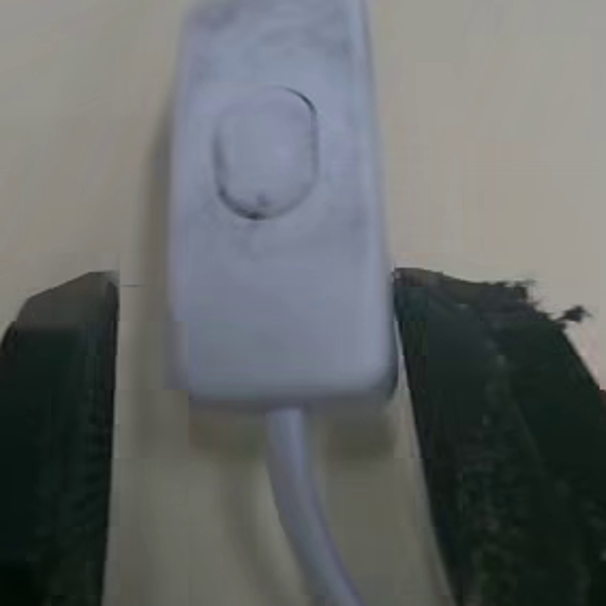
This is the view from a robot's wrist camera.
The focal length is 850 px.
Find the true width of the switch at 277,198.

12 millimetres, roughly.

